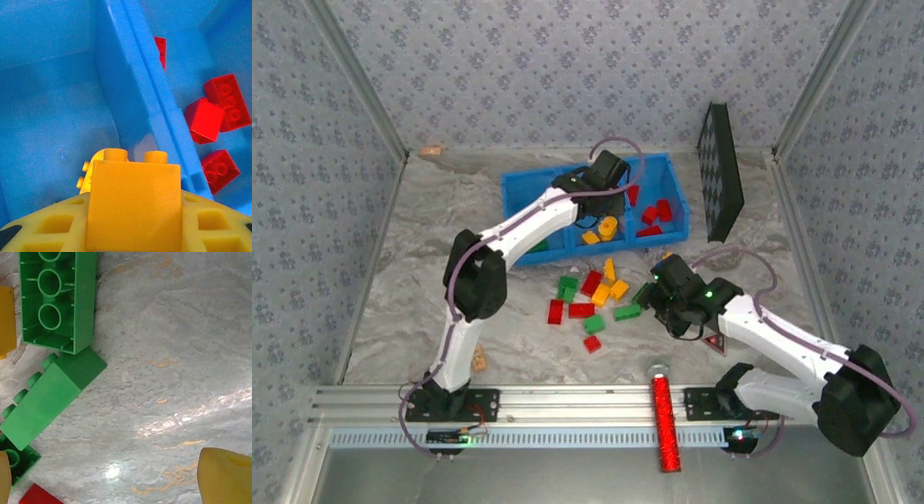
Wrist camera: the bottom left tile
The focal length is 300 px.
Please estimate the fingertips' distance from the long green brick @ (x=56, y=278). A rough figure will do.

90 millimeters

